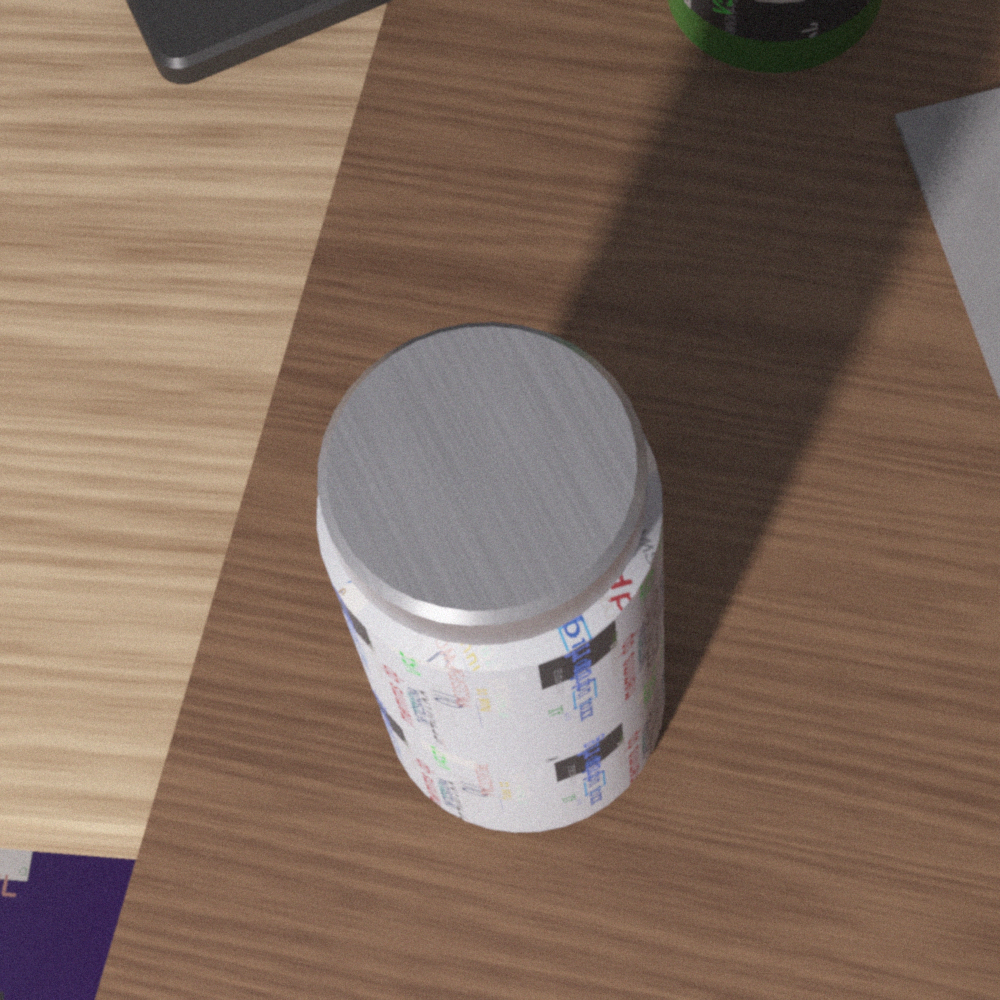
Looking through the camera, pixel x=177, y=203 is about 63 centimetres away.
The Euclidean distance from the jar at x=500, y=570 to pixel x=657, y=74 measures 25 centimetres.
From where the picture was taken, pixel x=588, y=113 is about 63 centimetres away.
